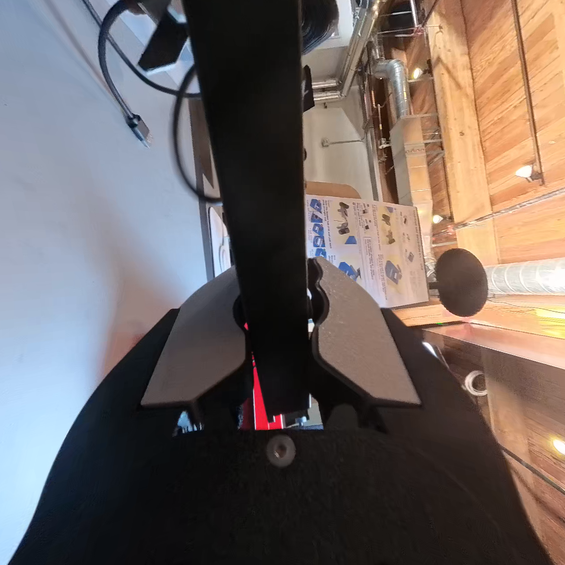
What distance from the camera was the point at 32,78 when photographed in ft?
0.447

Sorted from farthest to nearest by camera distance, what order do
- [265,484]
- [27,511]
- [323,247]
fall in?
[323,247] > [27,511] > [265,484]

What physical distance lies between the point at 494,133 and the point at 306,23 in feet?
12.397

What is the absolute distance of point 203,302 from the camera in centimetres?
9.6

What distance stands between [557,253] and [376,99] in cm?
353.9

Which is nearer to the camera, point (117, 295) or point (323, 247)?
point (117, 295)

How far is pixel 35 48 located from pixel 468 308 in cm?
174.8

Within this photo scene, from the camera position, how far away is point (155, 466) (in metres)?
0.047

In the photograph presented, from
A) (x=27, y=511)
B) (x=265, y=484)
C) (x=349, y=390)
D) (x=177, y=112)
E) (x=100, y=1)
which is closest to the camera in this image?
(x=265, y=484)

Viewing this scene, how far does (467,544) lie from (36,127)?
0.233 meters

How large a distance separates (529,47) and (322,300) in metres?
3.908

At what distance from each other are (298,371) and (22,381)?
0.132 meters

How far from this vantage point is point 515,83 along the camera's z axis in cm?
246.2

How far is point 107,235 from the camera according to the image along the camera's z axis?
0.184m

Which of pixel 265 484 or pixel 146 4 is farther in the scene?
pixel 146 4

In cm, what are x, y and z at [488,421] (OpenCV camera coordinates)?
(265.2, 179.2, 316.6)

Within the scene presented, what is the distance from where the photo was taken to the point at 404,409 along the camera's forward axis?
0.062 metres

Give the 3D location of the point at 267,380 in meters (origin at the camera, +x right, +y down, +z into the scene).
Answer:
(-0.006, 0.036, 0.090)

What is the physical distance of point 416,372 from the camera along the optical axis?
2.75 inches

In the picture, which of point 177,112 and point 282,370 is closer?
point 282,370

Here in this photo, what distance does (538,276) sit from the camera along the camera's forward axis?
1.707 metres

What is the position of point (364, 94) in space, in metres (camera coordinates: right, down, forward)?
(1.497, -3.458, 4.431)

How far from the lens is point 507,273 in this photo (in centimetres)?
194.1
